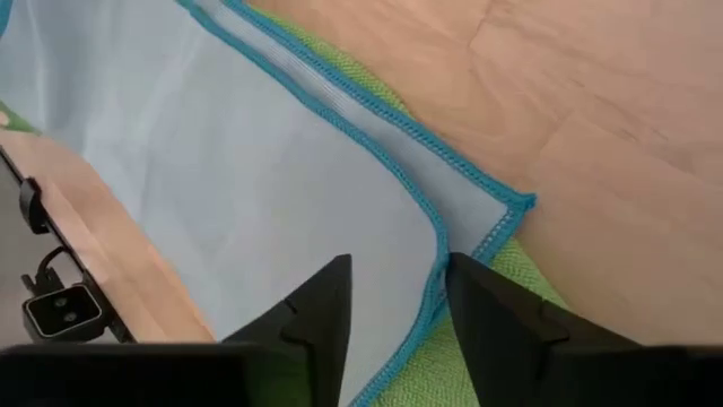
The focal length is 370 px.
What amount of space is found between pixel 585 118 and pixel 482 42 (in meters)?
0.04

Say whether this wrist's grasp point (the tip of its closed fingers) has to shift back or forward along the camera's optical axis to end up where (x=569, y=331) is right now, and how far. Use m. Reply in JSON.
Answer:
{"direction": "back", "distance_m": 0.048}

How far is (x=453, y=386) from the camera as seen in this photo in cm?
14.7

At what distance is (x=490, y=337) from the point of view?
0.252ft

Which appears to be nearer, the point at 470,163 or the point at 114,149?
the point at 470,163

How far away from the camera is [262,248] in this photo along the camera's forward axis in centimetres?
20.4

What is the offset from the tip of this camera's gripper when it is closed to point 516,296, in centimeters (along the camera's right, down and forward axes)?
(2.1, 0.0, -3.4)

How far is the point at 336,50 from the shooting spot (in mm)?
168

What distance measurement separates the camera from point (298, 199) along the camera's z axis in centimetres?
18.4

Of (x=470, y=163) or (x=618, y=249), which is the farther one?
(x=470, y=163)

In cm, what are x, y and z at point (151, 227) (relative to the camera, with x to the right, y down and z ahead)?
(-16.1, 1.7, 27.5)

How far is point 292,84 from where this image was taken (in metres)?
0.18

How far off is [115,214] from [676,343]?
36.3 centimetres

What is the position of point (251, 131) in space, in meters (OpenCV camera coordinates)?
(-0.061, -0.040, 0.199)

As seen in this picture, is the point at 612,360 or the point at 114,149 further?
the point at 114,149

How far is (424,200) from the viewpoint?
0.15 metres

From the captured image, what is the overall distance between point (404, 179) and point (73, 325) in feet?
1.06

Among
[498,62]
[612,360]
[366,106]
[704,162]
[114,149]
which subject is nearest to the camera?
[612,360]

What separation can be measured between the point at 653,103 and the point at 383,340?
0.439 ft

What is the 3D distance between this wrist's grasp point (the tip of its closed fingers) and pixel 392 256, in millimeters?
50

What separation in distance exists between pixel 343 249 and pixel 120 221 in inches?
9.20

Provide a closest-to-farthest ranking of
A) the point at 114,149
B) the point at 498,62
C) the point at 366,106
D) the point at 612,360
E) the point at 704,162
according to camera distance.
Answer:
the point at 612,360, the point at 704,162, the point at 498,62, the point at 366,106, the point at 114,149

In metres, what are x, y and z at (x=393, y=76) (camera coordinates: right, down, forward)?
(0.013, -0.055, 0.155)

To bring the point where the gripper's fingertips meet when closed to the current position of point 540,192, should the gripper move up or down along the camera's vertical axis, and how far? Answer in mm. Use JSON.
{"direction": "up", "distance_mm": 23}

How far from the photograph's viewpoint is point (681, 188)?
0.11 m

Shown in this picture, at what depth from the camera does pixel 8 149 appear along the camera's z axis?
41.4 centimetres

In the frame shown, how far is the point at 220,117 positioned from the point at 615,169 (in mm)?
195
